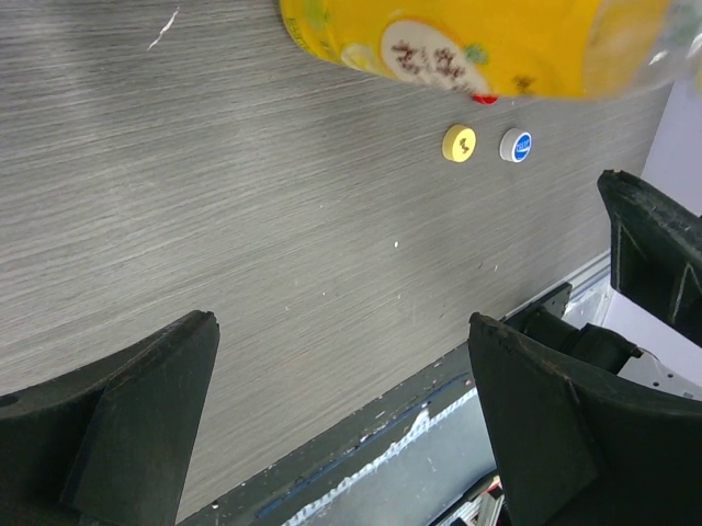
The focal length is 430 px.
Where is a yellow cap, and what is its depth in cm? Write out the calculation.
Location: (459, 141)
Endpoints: (459, 125), (459, 161)
Size in pixels = 161 − 125 = 36 px
Real size ≈ 3.0 cm
Depth = focal length × real size / size in pixels = 430 × 3.0 / 36 = 35.8 cm
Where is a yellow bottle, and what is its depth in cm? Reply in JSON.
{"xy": [552, 48], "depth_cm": 13.7}
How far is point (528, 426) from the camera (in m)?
0.100
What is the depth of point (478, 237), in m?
0.461
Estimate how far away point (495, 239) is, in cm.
48.4
